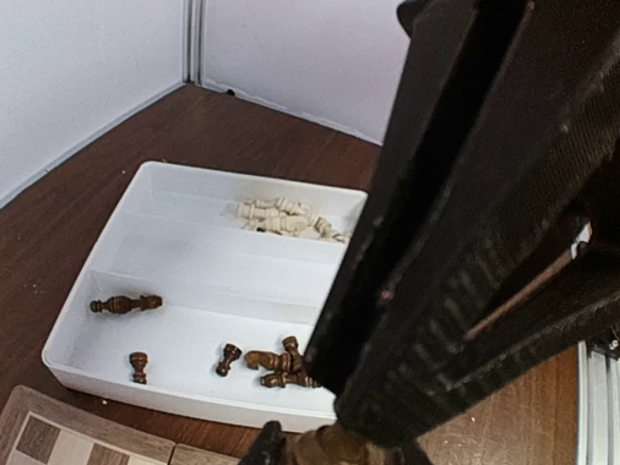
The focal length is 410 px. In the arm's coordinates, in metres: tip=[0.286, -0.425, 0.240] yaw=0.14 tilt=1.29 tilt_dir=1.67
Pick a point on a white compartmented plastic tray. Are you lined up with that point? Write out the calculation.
White compartmented plastic tray: pixel (200, 252)
Going straight down, the gripper lands at: (336, 440)
Gap right in the picture ~ -0.110 m
Gap up in the picture ~ 0.256 m
Picture right, in the arm's axes = (cos(yaw), sin(yaw)) = (cos(0.14), sin(0.14)) = (0.990, 0.140)
Picture up, in the arm's axes = (-sin(yaw), cos(yaw)) = (-0.140, 0.990)
Move = gap right * picture right + gap up * picture up = -0.110 * (0.990, 0.140) + 0.256 * (-0.140, 0.990) = (-0.145, 0.238) m
Target = tip + move = (0.286, -0.425) + (-0.145, 0.238) = (0.141, -0.187) m
Length of the move = sqrt((-0.145)**2 + 0.238**2) = 0.279 m
Lined up (within 0.02 m)? 0.279 >= 0.02, so no
